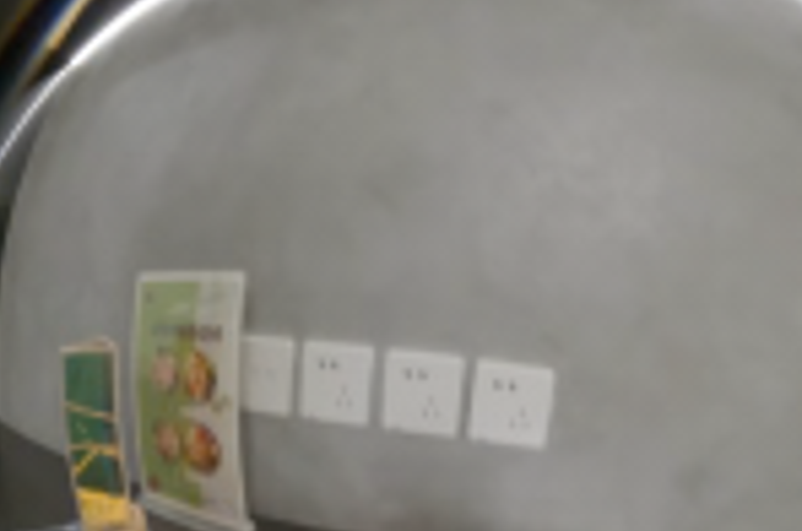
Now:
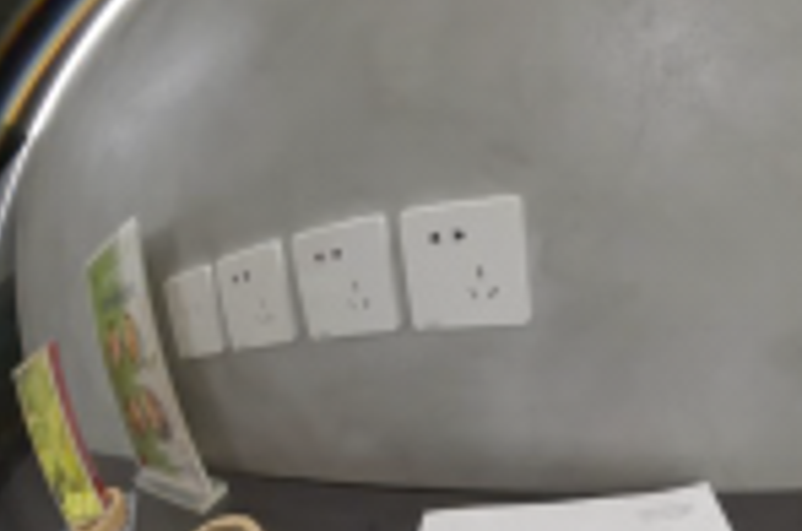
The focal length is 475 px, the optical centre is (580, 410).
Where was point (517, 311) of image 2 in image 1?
[537, 439]
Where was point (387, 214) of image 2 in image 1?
[466, 360]
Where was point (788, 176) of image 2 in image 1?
[702, 381]
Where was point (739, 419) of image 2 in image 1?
[653, 518]
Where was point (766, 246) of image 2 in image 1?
[683, 420]
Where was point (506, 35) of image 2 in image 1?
[568, 265]
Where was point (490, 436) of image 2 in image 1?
[498, 515]
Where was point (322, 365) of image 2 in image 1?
[382, 448]
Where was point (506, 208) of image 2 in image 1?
[544, 377]
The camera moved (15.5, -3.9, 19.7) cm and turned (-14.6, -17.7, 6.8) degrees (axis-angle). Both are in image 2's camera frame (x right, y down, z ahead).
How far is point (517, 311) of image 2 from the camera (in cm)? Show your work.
Same point in image 1: (537, 439)
Lens distortion: small
Without the rotation = (537, 439) rotated by (14.6, 17.7, -6.8) degrees = (683, 311)
Shift in x = 683 − 517 = 166 px
Pixels from centre = 683 − 580 = 103 px
Depth = (focal length × move right − pixels from centre × move ahead) / shift = (475 × 15.5 − 103 × 19.7) / 166 = (7362.5 − 2029.1) / 166 = 5333.4 / 166 = 32.1 cm
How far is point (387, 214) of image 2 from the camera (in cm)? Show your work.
Same point in image 1: (466, 360)
Lens distortion: too large to triangulate
Estimated depth ≈ 29.6 cm
